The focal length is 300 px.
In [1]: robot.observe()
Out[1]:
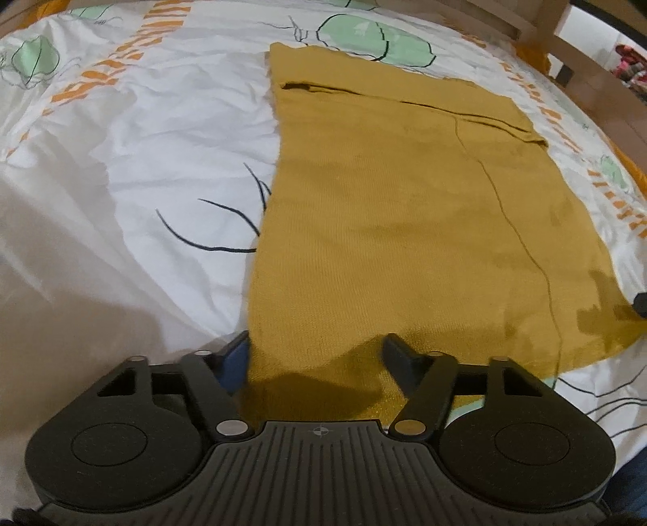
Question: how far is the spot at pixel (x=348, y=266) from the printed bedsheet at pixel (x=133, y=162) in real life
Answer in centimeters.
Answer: 17.4 centimetres.

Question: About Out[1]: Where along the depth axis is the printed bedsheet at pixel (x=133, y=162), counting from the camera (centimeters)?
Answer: 18.4 centimetres.

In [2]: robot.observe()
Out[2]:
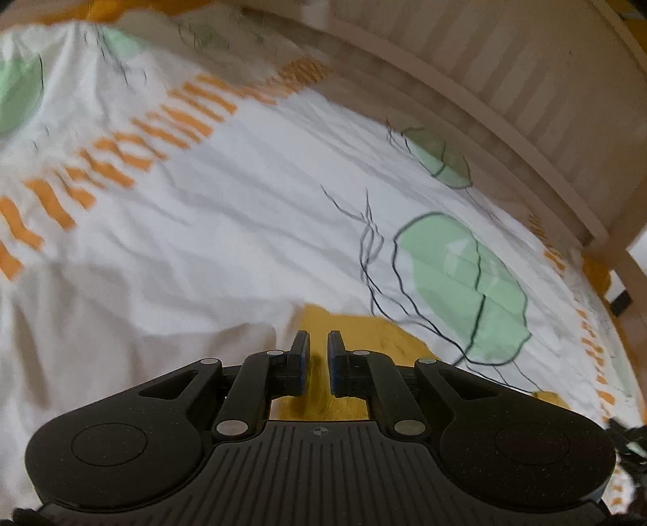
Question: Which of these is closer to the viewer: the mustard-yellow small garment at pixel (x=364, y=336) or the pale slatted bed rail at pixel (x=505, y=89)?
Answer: The mustard-yellow small garment.

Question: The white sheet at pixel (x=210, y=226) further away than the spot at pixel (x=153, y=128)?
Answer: No.

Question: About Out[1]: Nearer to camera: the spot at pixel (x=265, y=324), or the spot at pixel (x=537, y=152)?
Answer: The spot at pixel (x=265, y=324).

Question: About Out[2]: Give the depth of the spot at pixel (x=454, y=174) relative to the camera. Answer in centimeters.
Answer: 67.0 centimetres.

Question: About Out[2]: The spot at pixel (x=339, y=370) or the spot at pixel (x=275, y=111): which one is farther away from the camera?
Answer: The spot at pixel (x=275, y=111).

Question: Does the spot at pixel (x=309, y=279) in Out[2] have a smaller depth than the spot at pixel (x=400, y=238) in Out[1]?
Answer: No.

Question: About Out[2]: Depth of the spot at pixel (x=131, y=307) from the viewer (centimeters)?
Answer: 15.5 centimetres.

